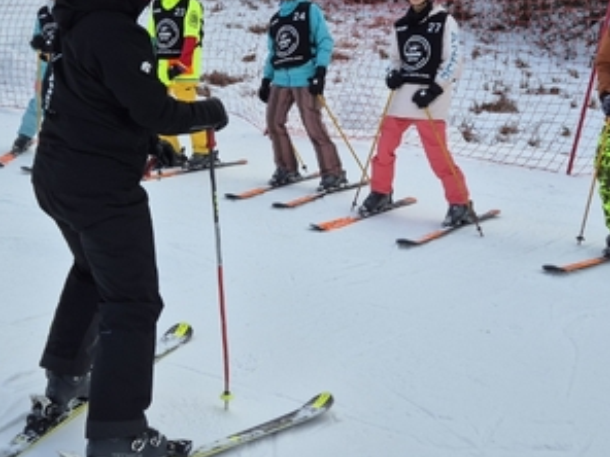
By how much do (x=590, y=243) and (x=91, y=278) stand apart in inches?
158

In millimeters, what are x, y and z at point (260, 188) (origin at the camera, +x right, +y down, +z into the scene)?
(-374, -339, 7433)

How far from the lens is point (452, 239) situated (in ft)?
20.5

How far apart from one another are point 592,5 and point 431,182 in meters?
9.34

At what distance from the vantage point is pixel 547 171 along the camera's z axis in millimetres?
8650

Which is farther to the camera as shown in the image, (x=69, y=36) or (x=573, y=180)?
(x=573, y=180)

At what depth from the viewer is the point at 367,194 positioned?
6.95 meters

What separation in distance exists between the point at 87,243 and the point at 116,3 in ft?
2.64

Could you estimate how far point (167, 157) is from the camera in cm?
338

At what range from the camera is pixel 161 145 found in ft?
10.8

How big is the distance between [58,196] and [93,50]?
51cm

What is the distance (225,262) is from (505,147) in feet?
18.1

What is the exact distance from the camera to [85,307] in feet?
10.9

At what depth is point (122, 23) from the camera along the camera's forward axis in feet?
9.25

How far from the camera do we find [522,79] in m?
13.7

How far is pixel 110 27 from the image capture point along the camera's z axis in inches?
110

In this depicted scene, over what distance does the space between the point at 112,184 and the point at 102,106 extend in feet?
0.86

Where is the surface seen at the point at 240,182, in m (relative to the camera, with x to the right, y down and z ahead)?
(-0.57, -0.41, 7.82)

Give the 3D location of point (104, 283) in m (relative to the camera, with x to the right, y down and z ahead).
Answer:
(-0.67, 0.18, 2.98)
